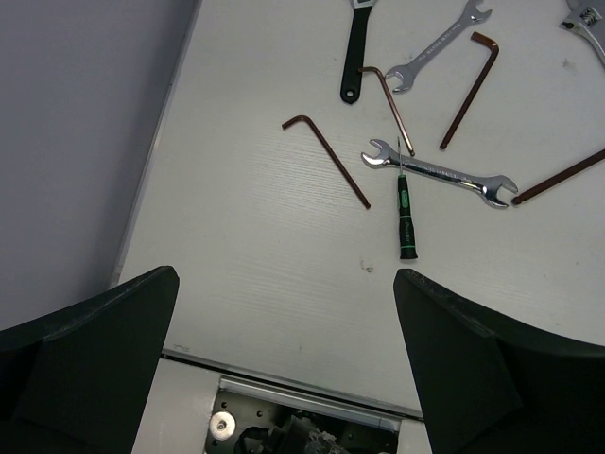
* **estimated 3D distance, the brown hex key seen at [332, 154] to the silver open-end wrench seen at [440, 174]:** 13 cm.
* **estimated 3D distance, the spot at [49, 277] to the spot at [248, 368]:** 23 cm.
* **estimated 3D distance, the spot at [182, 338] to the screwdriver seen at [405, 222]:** 28 cm.
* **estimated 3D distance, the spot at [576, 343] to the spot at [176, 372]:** 41 cm.
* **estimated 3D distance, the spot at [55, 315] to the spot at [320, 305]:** 34 cm.
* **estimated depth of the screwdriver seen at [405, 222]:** 42 cm.
